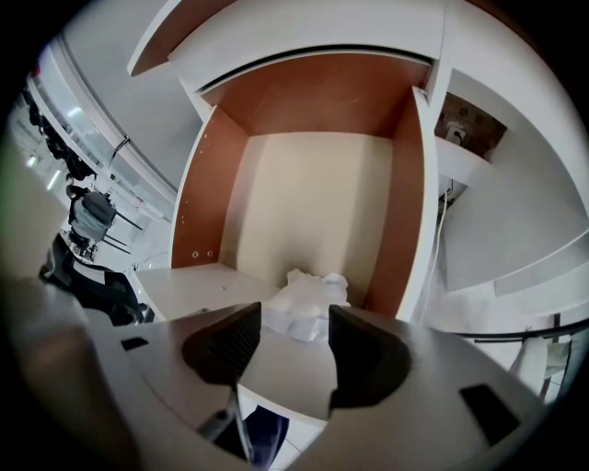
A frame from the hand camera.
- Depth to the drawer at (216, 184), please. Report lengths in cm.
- I'd estimate 21.8 centimetres.
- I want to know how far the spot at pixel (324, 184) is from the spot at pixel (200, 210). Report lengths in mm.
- About 203 millimetres, straight-line.
